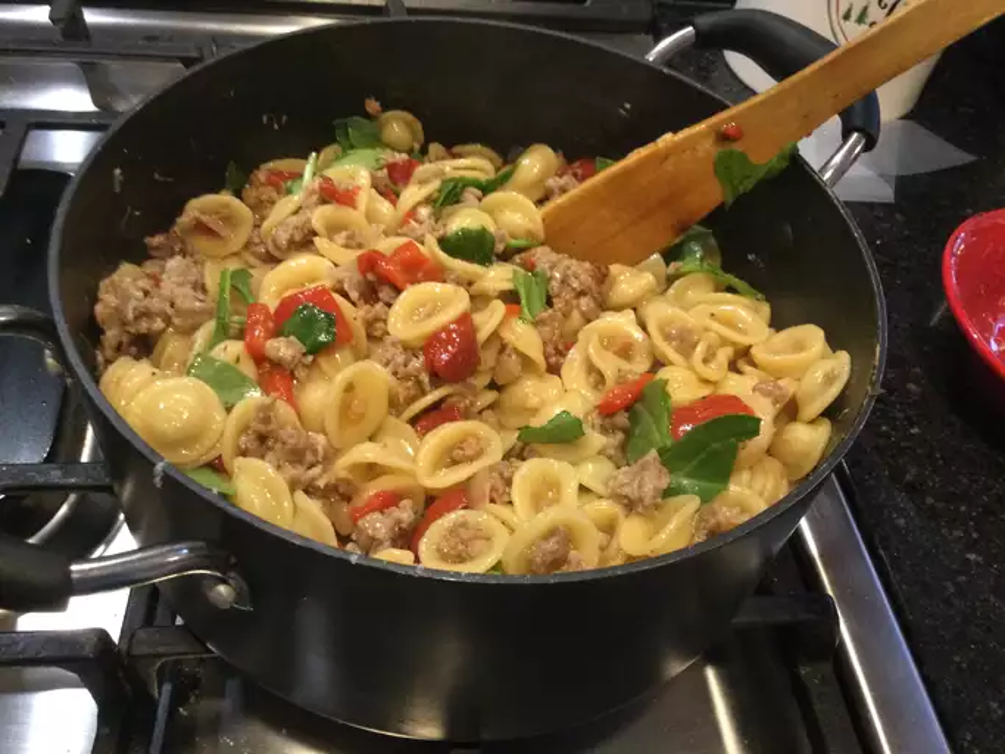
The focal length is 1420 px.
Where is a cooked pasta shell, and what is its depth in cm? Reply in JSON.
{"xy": [178, 418], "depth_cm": 48.8}
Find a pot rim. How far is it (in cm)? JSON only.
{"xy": [418, 570], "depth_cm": 40.5}
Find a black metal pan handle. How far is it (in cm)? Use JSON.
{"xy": [782, 64], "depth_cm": 57.2}
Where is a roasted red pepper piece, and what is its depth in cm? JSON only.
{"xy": [705, 413], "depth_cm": 52.9}
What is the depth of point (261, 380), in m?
0.528
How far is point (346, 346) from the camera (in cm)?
53.8
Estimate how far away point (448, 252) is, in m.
0.575
